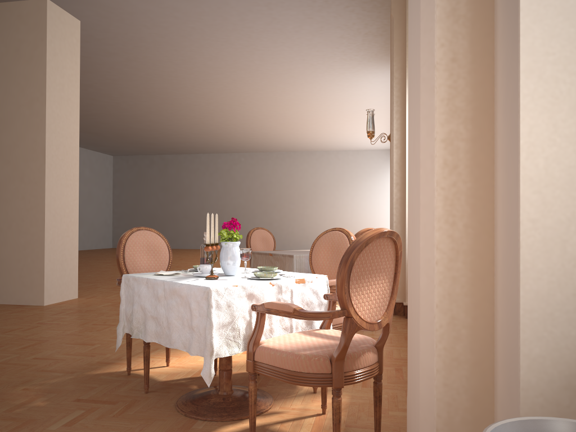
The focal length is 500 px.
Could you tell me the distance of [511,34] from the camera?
91cm

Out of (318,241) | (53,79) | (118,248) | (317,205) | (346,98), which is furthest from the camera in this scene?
(317,205)

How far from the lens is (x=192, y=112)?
13.4 metres

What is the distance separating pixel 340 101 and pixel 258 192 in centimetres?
885

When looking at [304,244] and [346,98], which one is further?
[304,244]

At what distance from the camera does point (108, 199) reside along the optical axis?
21.4m

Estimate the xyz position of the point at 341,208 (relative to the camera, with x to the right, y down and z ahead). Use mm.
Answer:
(2134, -543, 19816)

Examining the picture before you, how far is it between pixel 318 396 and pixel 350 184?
56.9 ft

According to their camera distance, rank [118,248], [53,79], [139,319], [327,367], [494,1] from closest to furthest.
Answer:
[494,1] < [327,367] < [139,319] < [118,248] < [53,79]

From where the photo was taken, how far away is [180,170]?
21.1 meters

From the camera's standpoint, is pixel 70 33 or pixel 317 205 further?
pixel 317 205

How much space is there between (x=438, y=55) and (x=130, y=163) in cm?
2180

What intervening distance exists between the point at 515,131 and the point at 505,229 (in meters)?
0.19

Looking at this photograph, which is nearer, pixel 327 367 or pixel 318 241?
pixel 327 367

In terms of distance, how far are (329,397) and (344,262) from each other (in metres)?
1.17

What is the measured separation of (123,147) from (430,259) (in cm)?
1972

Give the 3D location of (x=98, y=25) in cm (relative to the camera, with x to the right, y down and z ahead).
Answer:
(-289, -300, 762)

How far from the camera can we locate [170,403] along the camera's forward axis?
2.63m

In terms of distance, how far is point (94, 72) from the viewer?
9.93 m

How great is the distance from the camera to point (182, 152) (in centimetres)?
2065

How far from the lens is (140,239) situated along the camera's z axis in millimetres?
3246

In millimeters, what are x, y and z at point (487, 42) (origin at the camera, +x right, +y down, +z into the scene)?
(416, -374, 1040)

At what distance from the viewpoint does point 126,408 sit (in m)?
2.56
